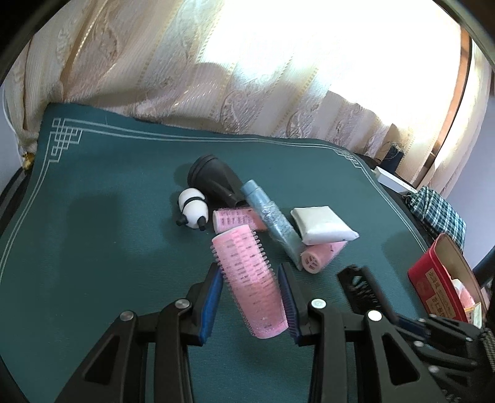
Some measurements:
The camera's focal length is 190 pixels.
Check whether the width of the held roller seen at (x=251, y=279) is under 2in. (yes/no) Yes
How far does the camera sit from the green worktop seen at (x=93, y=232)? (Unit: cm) 15.9cm
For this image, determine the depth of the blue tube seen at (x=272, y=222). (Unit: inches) 7.4in
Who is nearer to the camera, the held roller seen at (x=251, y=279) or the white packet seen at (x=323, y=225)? The held roller
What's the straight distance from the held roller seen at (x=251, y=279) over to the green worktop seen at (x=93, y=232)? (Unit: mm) 186mm
